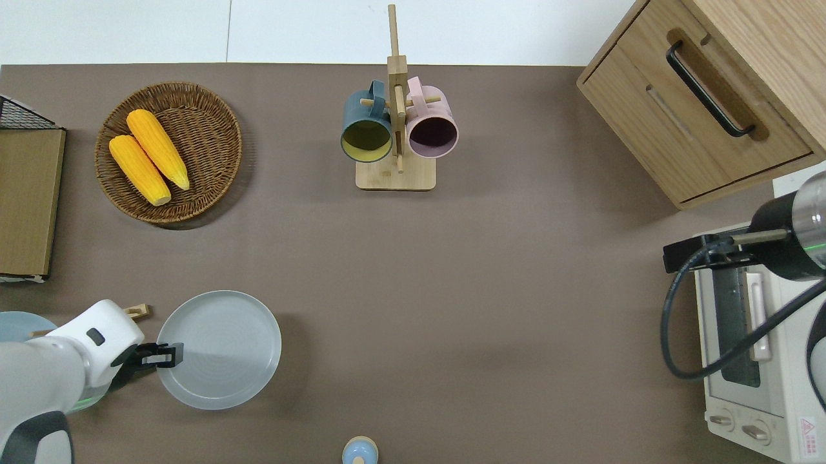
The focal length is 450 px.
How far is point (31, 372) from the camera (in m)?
0.409
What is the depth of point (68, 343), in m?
0.475
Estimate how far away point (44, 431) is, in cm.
40.5
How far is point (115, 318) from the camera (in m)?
0.503
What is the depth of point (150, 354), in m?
0.592
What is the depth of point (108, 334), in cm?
49.5
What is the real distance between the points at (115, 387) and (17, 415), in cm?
15.1
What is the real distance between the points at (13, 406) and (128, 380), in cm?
17.9
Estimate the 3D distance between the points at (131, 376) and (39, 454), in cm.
17.2
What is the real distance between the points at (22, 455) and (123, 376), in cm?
16.5
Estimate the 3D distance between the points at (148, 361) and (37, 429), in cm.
19.2
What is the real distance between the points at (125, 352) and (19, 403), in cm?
11.2
